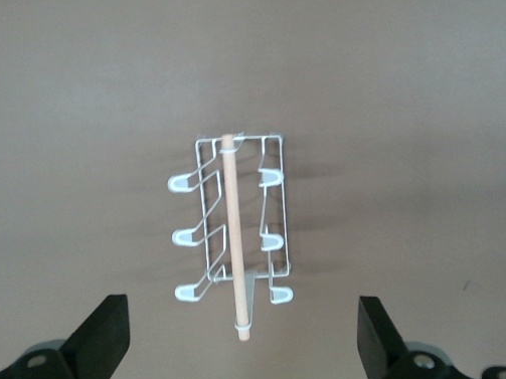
Operator question: is the wooden rod to the gripper's left in this view?
=> Yes.
How much further along its pointing direction must the tool tip go to reach the level of the wooden rod? No need to be exact.
=> 0.28m.
For the hand to aim right at the wooden rod, up or down according to its camera?
=> Up.
